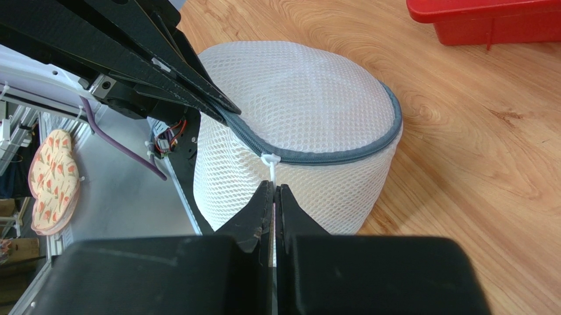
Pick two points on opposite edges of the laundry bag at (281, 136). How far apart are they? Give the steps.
True span ~ 13.5 cm
Edges: (199, 133), (397, 142)
Apparent span = sqrt((397 - 199)**2 + (142 - 133)**2) = 198 px
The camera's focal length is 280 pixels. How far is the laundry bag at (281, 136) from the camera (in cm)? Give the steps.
Depth = focal length * true span / apparent span = 280 * 13.5 / 198 = 19.1 cm
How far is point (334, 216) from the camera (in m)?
0.184
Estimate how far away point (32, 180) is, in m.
0.780
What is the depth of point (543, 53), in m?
0.235
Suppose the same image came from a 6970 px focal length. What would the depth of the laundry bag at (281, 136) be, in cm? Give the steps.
Depth = focal length * true span / apparent span = 6970 * 13.5 / 198 = 475.2 cm
